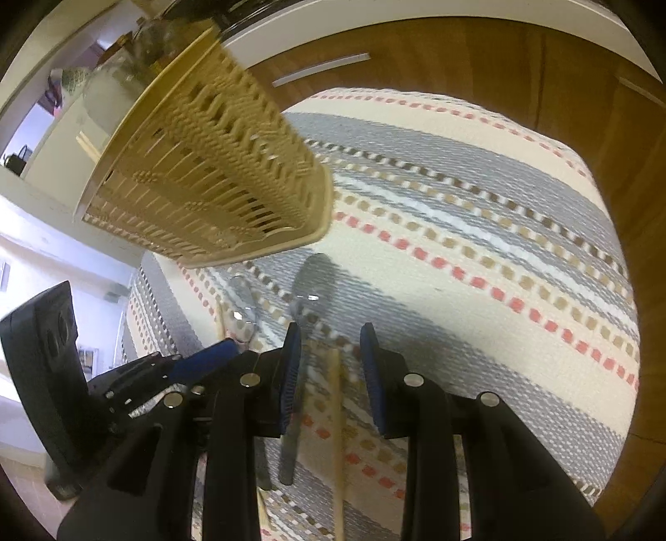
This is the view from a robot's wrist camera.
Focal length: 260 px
<question>i need the depth for the surface at <239, 162></question>
<answer>From the lens, the surface at <239, 162> is about 10.8 centimetres away.</answer>
<question>Which is the far one, the surface at <503, 276> or the surface at <340, 67>?</question>
<answer>Comparing the surface at <503, 276> with the surface at <340, 67>, the object at greater depth is the surface at <340, 67>.</answer>
<question>When you look at this photo, can you tell me which of the two, the surface at <498, 168> or the surface at <400, 383>, is positioned farther away from the camera that took it?</question>
<answer>In this photo, of the surface at <498, 168> and the surface at <400, 383>, the more distant one is the surface at <498, 168>.</answer>
<question>At what distance from the camera does the surface at <513, 238> appear?</question>
<answer>The z-distance from the camera to the surface at <513, 238> is 12.2 centimetres.</answer>
<question>Measure the straight-line distance from the surface at <503, 276> to the surface at <400, 383>.</question>
<answer>The surface at <400, 383> lies at a distance from the surface at <503, 276> of about 9.0 centimetres.</answer>
<question>How far away does the surface at <509, 335> sit from the point where this was shot?</question>
<answer>Measured from the camera, the surface at <509, 335> is 10.9 centimetres away.</answer>
<question>How far is it from the surface at <513, 238> over to the surface at <498, 168>?</question>
<answer>Measured in 3D, the distance from the surface at <513, 238> to the surface at <498, 168> is 5.2 centimetres.</answer>
